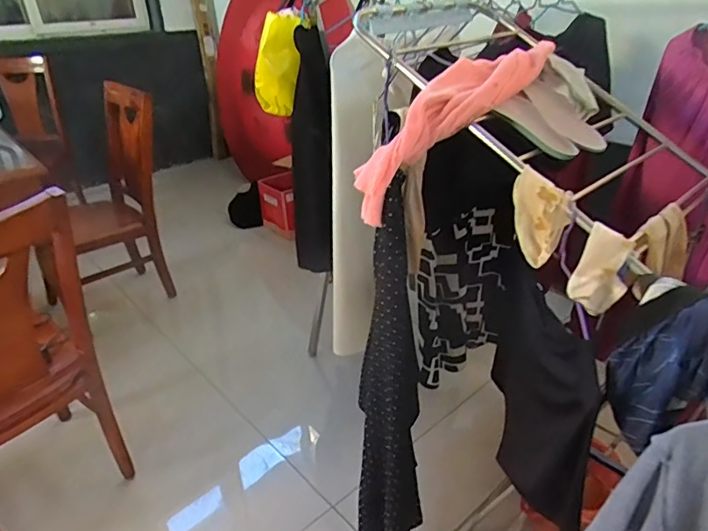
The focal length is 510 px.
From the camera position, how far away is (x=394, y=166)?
74.9 centimetres

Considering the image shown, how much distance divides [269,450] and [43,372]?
0.703 m

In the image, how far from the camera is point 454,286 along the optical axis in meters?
1.516

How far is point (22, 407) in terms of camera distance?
124.8cm

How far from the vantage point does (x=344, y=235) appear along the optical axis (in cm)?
149.2

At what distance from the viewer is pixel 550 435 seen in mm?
789

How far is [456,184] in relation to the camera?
4.319 feet

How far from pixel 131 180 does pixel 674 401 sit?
7.687ft

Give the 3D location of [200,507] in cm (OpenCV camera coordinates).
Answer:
(-47.2, 74.6, 158.5)

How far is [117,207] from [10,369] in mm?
1309

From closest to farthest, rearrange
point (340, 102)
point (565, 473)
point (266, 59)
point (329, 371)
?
point (565, 473) → point (340, 102) → point (266, 59) → point (329, 371)

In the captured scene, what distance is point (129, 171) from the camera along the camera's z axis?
239.6cm

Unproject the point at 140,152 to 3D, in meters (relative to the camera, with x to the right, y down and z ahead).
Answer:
(-0.897, -0.475, 2.177)

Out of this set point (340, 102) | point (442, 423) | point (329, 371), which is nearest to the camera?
point (340, 102)

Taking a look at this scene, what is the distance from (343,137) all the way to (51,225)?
2.293 ft

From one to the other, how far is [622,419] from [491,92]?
1.679 ft

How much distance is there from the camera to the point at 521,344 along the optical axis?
0.890 meters

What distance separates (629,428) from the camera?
66.9cm

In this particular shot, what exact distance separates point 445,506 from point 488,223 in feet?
2.667

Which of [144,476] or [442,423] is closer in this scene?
[144,476]

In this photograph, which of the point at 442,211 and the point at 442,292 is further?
the point at 442,292

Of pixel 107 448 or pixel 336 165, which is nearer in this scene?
pixel 336 165

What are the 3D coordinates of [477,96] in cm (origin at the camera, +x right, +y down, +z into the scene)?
(19.1, -25.8, 77.3)
